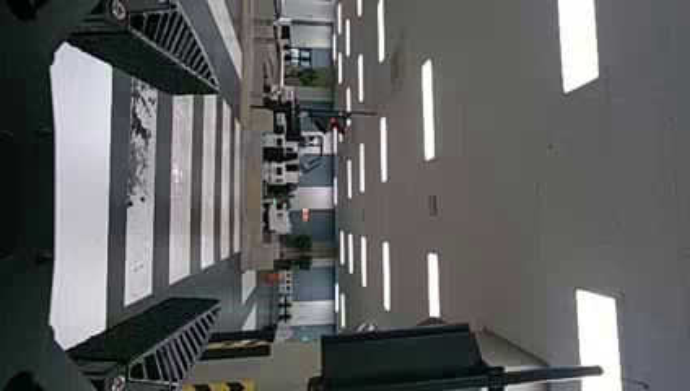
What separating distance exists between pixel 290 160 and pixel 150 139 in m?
7.462

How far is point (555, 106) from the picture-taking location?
223.7 centimetres

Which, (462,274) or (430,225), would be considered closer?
(462,274)

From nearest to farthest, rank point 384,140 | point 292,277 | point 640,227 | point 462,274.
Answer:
point 640,227
point 462,274
point 384,140
point 292,277

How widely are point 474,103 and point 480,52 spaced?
44.8cm

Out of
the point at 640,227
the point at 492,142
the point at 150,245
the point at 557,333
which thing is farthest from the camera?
the point at 492,142

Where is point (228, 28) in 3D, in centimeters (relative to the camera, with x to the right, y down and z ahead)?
(-183.6, -249.2, 529.2)

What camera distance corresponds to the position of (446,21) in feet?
13.124

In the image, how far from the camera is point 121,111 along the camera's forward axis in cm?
215.2

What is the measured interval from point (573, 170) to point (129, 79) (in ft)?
9.226

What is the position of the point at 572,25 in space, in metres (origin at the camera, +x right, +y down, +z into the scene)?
(1.325, -1.010, 2.097)

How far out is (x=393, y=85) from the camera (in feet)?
20.534

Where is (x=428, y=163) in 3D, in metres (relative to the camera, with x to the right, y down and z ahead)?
(0.994, -0.384, 4.498)

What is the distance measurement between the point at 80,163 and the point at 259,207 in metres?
7.305

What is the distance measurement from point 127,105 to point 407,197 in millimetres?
3927

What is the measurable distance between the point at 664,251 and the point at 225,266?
484.8cm

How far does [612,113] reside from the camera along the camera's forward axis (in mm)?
1811

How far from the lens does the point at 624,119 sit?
1.748 metres

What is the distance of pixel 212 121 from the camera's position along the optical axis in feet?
14.194

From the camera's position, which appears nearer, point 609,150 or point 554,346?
point 609,150

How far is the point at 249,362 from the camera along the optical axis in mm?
2520

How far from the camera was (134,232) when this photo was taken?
2.308 metres

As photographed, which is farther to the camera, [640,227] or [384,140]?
[384,140]
